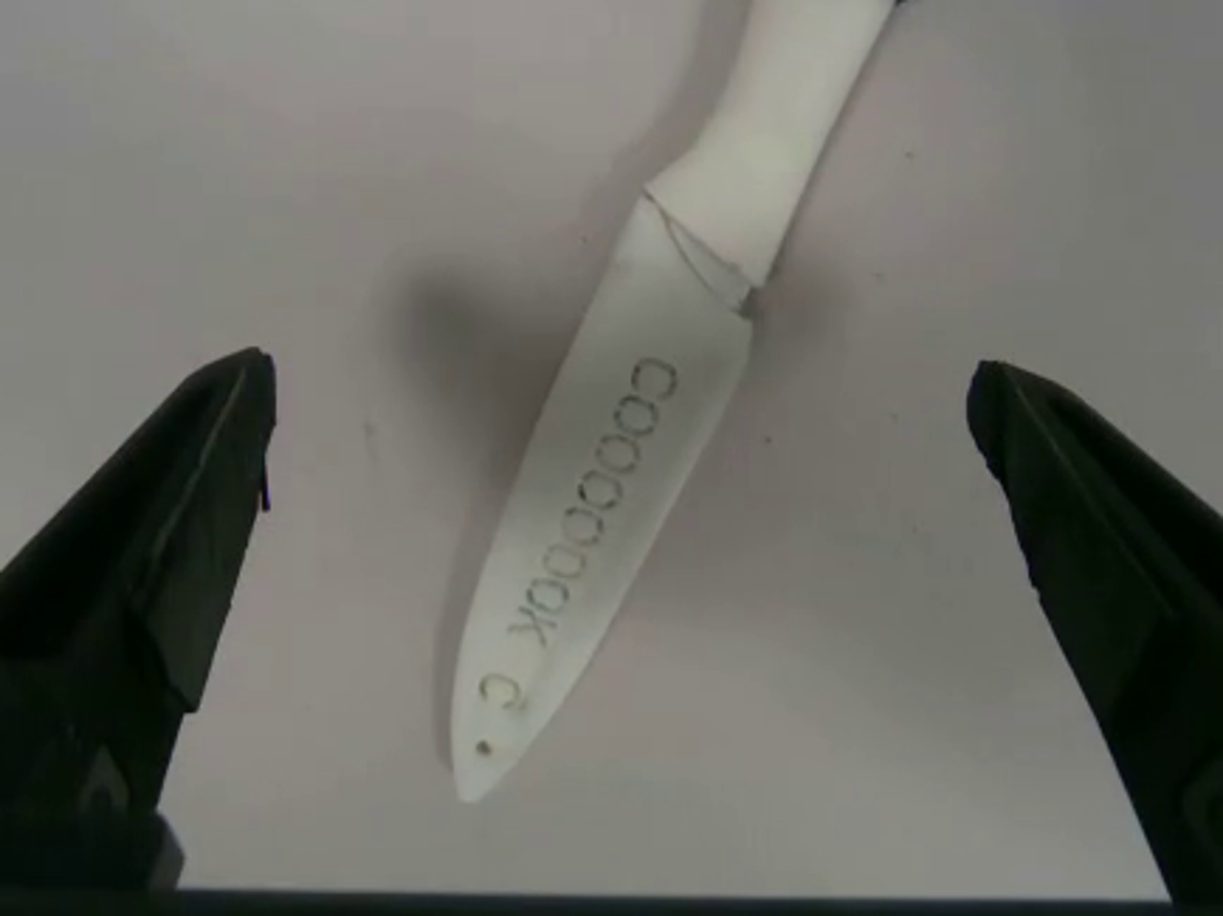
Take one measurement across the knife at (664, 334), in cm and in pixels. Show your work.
Real size ≈ 2.8 cm
Opposite edges: (593, 302), (742, 369)
Size in pixels = √((742 - 593)² + (369 - 302)²) = 163 px
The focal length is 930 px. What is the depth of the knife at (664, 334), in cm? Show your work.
Distance from the camera = focal length × real size / size in pixels = 930 × 2.8 / 163 = 16.0 cm
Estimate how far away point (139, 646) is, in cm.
8.5
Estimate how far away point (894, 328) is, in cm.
16.3
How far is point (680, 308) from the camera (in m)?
0.158
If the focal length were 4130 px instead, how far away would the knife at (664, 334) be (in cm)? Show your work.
Distance from the camera = focal length × real size / size in pixels = 4130 × 2.8 / 163 = 70.9 cm
